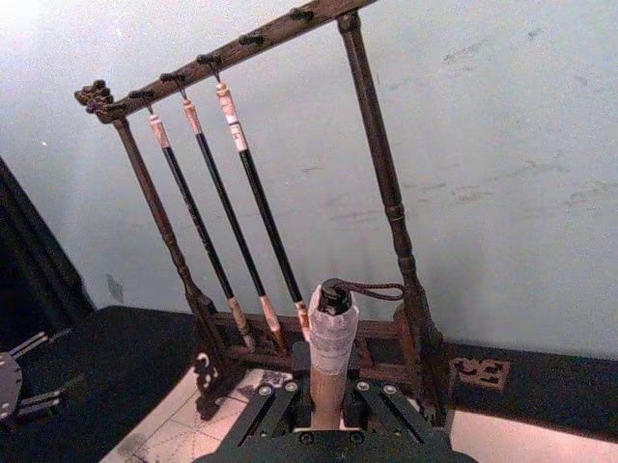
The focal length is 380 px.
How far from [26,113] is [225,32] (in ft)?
1.738

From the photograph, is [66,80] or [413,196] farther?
[66,80]

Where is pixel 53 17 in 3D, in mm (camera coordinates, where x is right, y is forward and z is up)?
(-361, 538, 306)

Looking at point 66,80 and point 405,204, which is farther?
point 66,80

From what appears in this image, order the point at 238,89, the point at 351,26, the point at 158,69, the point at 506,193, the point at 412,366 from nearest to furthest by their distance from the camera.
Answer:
the point at 351,26
the point at 412,366
the point at 506,193
the point at 238,89
the point at 158,69

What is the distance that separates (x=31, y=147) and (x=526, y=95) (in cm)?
86.1

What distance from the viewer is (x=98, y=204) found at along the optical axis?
717 mm

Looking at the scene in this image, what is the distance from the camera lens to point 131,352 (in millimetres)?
648

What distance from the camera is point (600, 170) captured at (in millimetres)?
284

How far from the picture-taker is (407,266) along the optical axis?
27.2 cm

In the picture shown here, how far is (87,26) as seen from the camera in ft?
1.669

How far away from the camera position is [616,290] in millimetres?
315

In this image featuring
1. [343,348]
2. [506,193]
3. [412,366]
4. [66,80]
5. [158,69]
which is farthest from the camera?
[66,80]

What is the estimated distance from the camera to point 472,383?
1.171 feet

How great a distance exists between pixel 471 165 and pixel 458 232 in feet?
0.225

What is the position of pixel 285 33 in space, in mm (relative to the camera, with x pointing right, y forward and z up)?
(-14, 241, 127)

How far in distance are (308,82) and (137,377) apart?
486 mm

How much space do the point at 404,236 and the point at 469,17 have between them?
0.174m

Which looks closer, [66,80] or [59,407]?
[59,407]

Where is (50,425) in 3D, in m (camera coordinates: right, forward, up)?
(-0.356, 0.523, -0.270)

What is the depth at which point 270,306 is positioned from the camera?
35.7 centimetres

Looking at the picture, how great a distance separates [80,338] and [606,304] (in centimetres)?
87.9

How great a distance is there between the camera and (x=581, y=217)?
0.998 feet
